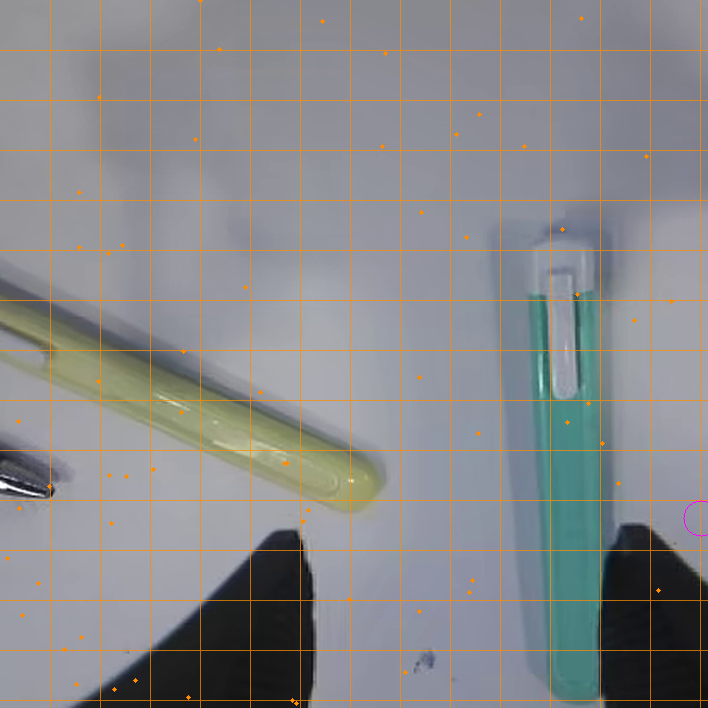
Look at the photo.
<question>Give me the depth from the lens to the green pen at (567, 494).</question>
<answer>Around 205 millimetres.</answer>
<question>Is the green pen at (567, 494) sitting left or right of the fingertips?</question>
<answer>Confirmed: right.</answer>
